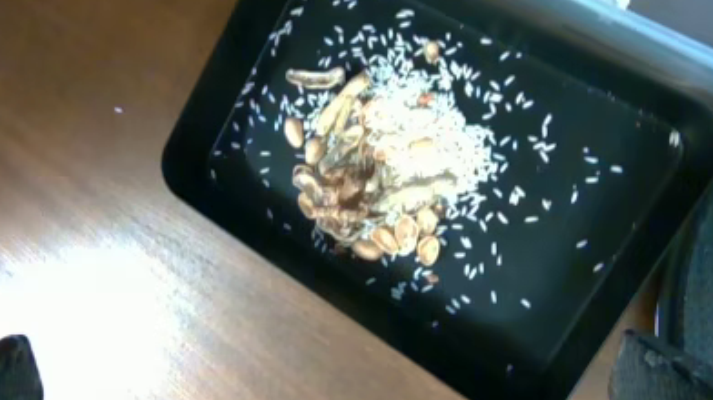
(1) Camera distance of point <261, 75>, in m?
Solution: It's about 0.390 m away.
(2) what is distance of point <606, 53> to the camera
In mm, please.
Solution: About 310 mm.
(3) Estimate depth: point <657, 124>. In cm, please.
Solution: Estimated at 32.3 cm.
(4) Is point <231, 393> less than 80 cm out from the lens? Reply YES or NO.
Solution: YES.
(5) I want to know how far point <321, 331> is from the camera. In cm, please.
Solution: I'd say 39.0 cm.
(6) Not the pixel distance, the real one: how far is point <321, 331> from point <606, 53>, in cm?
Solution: Roughly 23.8 cm in a straight line.
